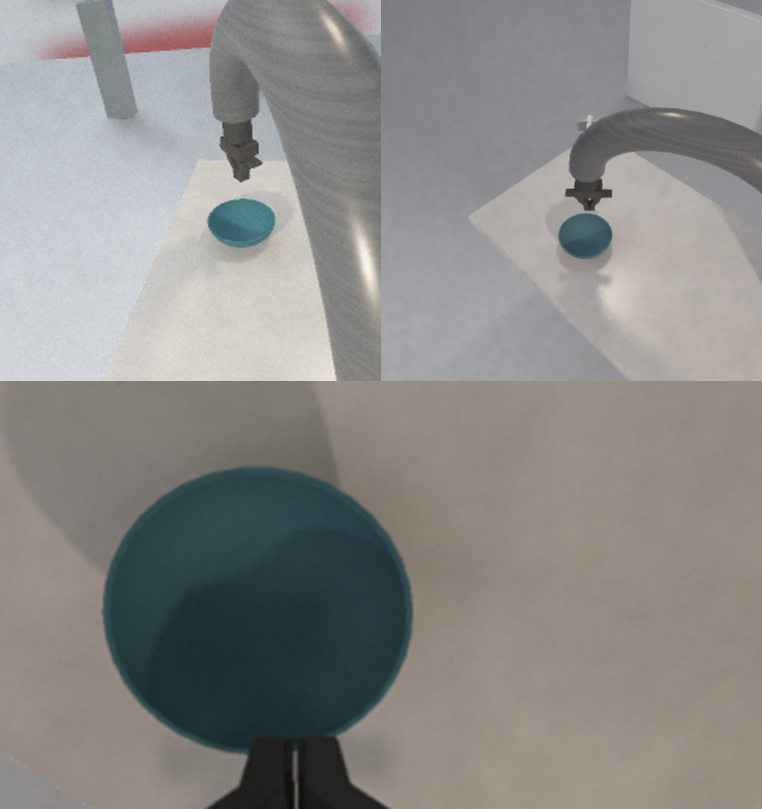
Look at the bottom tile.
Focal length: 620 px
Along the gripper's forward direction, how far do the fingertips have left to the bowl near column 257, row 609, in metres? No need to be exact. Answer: about 0.15 metres
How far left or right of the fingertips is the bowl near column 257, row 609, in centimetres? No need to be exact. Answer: 2 centimetres left
